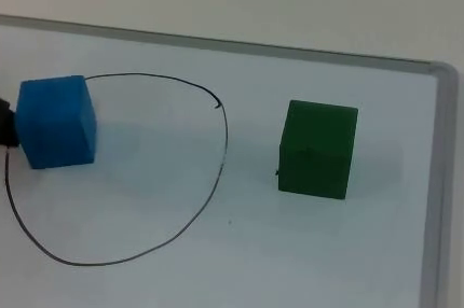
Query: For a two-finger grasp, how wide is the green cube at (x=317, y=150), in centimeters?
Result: 4.9 centimeters
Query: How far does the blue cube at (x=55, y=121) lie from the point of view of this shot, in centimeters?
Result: 47.6 centimeters
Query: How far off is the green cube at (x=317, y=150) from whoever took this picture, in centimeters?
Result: 44.5 centimeters
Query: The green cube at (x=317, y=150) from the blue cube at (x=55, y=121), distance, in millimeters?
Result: 189 millimeters
